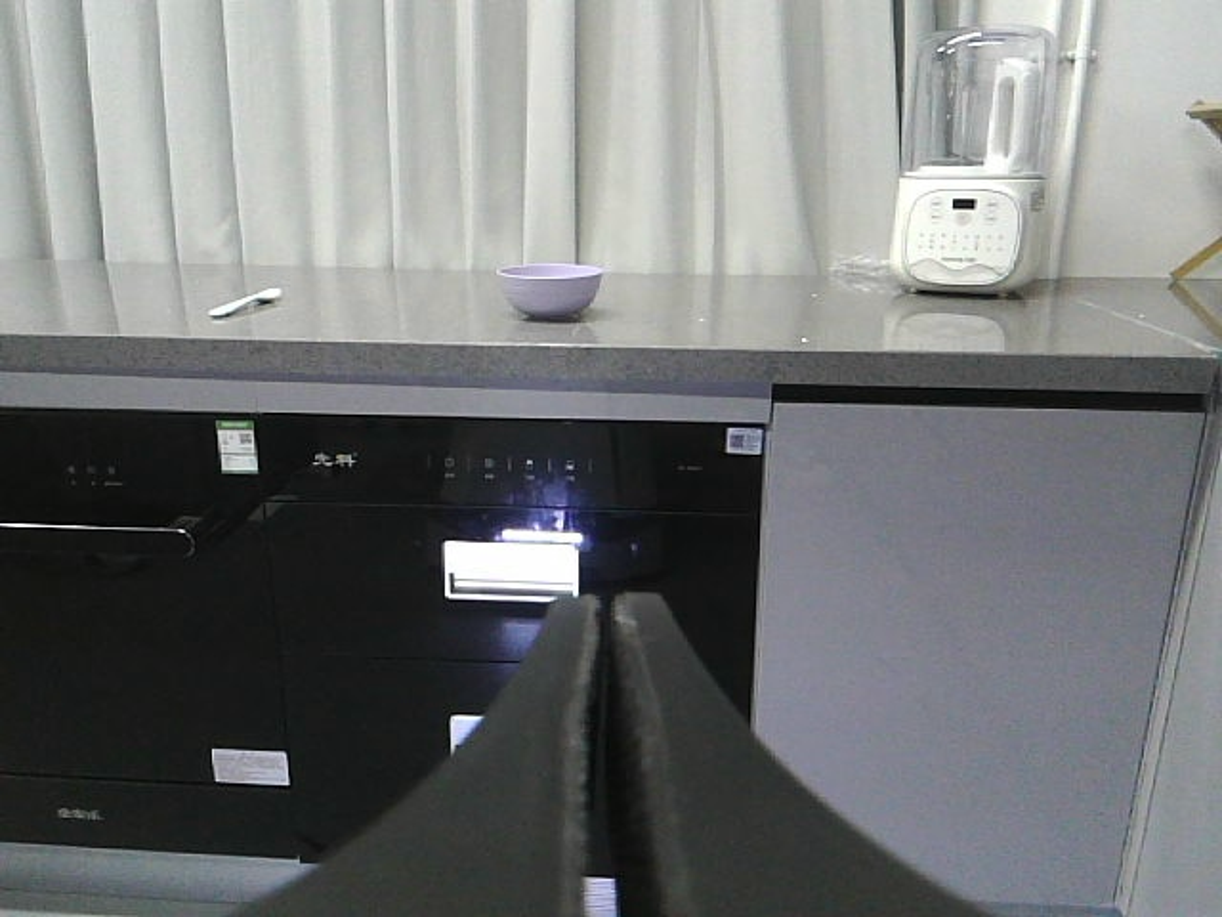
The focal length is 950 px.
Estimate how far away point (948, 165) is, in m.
1.43
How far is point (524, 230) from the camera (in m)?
1.64
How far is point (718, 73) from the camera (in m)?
1.58
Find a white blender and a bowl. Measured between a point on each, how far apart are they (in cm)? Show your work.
White blender: pixel (978, 113), depth ≈ 138.0 cm
Bowl: pixel (545, 291), depth ≈ 113.9 cm
Difference across the image ≈ 67.3 cm
Depth difference = 138.0 - 113.9 = 24.1 cm
Distance = sqrt(difference across the image^2 + depth difference^2) = sqrt(67.3^2 + 24.1^2) = 71.5 cm
